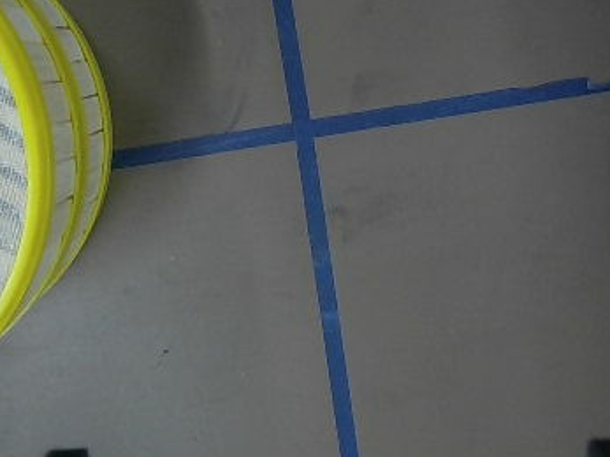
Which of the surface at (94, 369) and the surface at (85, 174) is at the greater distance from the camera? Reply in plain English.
Measured from the camera, the farther of the surface at (94, 369) and the surface at (85, 174) is the surface at (94, 369).
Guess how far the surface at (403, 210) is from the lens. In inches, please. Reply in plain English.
The surface at (403, 210) is at a depth of 17.4in.
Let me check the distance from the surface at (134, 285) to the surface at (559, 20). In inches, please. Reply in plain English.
distance from the surface at (134, 285) to the surface at (559, 20) is roughly 10.5in
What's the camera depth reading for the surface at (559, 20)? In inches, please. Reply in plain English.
The z-distance from the camera to the surface at (559, 20) is 16.7in.
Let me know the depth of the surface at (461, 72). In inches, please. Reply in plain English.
The image puts the surface at (461, 72) at a depth of 16.8in.
